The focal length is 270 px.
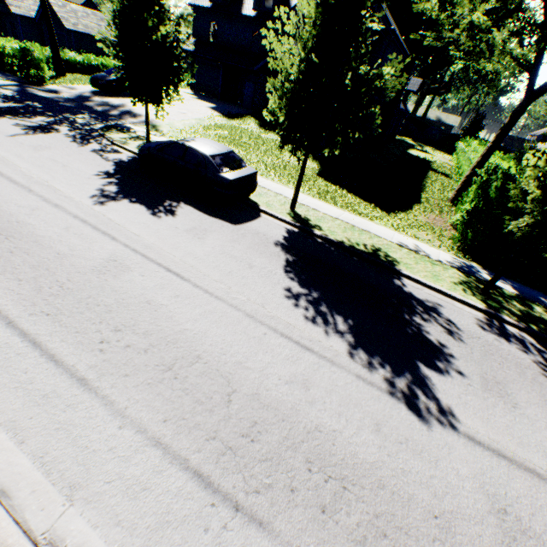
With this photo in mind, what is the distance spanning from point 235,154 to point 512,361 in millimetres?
10191

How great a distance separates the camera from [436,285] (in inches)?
329

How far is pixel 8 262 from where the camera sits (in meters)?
5.43

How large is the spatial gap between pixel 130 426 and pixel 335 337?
3.92 metres

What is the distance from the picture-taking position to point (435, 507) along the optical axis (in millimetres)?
3627

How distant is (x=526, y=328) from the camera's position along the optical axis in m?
7.54

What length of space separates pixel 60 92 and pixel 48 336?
22756mm

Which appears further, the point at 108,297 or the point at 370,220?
the point at 370,220

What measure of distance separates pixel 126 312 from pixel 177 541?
3495 mm

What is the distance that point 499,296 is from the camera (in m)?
8.73

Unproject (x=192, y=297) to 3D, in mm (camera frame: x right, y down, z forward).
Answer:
(-1708, 497, 5785)

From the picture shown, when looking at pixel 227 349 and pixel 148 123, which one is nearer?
pixel 227 349

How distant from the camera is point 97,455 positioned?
10.8ft

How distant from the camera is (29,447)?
10.5 feet

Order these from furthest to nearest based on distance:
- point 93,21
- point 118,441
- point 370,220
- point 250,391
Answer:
point 93,21 → point 370,220 → point 250,391 → point 118,441

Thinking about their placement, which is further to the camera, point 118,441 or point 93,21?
point 93,21

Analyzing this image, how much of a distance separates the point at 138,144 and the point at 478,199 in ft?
50.5

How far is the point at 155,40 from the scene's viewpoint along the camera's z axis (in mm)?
10016

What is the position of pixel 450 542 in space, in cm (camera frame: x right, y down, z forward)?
(218, 330, 336)

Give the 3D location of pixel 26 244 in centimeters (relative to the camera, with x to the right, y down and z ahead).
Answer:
(-538, -62, 595)

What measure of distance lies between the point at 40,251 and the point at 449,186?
2155 cm

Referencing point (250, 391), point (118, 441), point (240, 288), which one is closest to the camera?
point (118, 441)

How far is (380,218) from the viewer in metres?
12.5
